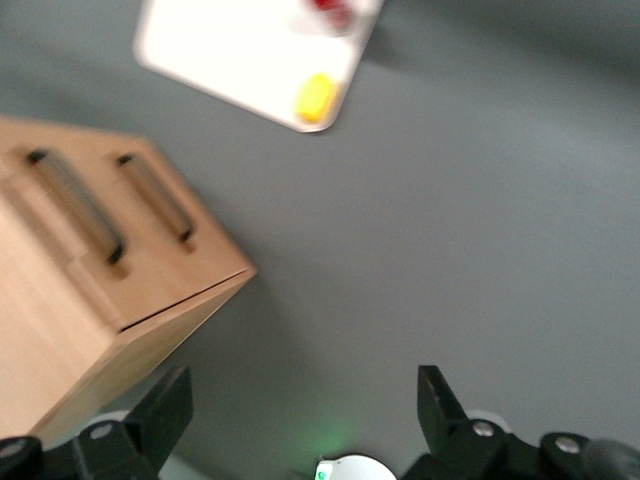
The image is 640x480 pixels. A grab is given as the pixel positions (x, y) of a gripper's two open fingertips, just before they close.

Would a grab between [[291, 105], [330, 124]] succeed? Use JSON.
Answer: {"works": true}

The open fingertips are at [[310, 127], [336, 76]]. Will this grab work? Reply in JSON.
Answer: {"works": true}

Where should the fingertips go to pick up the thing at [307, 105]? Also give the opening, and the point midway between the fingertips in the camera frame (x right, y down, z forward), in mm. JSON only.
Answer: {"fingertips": [[306, 125], [329, 72]], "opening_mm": 90, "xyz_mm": [-11, -228, 622]}

